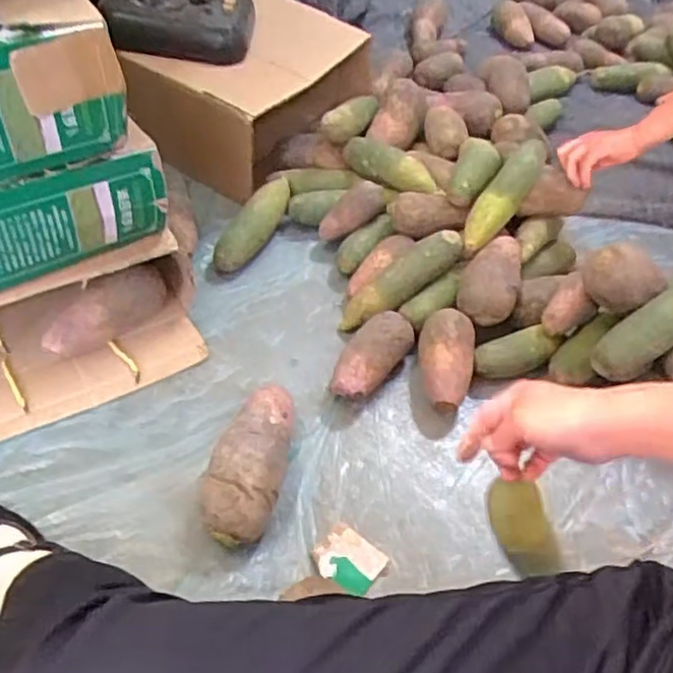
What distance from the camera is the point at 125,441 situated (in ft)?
2.685

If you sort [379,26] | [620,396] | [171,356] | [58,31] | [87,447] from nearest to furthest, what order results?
[620,396] → [58,31] → [87,447] → [171,356] → [379,26]

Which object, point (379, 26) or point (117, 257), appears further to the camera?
point (379, 26)

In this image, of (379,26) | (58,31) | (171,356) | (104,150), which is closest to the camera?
(58,31)

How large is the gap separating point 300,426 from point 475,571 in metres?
0.272

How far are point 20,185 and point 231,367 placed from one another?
1.104 ft

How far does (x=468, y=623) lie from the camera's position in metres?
0.343

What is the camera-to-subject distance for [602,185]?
1230 millimetres

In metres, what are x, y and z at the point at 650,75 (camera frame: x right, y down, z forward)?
(0.700, -0.582, 1.515)

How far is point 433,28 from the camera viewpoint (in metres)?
1.539

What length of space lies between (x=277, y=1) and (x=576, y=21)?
2.723ft

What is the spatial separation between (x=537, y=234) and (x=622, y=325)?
253 mm

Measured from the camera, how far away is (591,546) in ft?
2.551

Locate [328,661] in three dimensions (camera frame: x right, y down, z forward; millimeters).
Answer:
(-3, 148, 310)

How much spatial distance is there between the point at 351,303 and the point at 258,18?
579 mm

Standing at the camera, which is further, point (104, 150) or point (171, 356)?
point (171, 356)

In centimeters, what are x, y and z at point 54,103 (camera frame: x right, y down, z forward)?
(-27.5, -22.8, 66.2)

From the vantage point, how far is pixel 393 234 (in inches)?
40.57

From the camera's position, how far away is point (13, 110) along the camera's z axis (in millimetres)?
642

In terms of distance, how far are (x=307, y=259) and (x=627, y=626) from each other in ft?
2.577

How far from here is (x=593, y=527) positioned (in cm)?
79.2

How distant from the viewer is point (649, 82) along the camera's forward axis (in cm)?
150.5

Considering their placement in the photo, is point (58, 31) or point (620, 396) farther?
point (58, 31)
